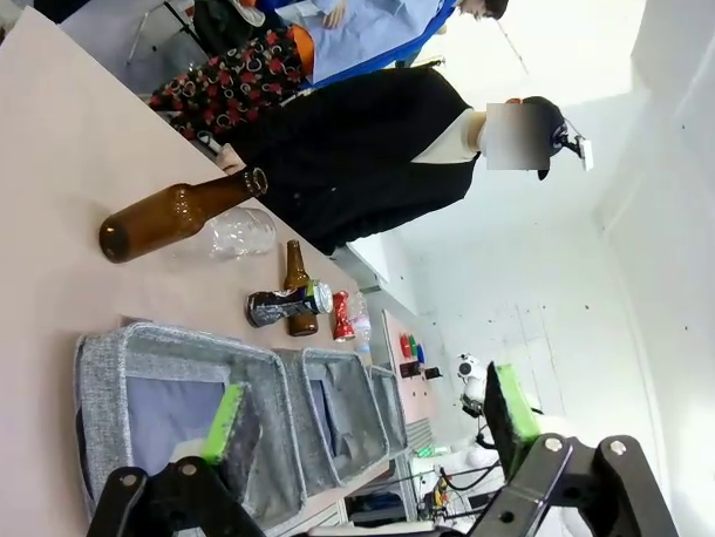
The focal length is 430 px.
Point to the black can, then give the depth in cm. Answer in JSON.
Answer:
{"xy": [285, 304], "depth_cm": 64.4}

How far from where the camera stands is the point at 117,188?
43.3 cm

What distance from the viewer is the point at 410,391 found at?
226.5 centimetres

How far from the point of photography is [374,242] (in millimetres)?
1871

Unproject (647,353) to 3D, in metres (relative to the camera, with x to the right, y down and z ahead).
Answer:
(2.323, 0.675, 2.798)

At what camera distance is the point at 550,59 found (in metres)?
2.14

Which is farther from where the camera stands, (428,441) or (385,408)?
(428,441)

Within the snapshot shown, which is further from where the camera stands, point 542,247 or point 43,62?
point 542,247

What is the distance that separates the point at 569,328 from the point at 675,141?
6.005 feet

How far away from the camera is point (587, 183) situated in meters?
2.81

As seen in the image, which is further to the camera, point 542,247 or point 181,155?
point 542,247

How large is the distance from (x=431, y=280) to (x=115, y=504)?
145.68 inches

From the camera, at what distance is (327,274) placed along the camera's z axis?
1.10 metres

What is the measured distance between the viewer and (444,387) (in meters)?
3.42

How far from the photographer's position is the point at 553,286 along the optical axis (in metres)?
3.30

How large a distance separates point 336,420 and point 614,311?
10.208 ft

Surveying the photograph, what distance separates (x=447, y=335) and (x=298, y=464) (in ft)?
10.40

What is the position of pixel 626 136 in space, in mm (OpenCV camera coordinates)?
(1740, -854, 2272)
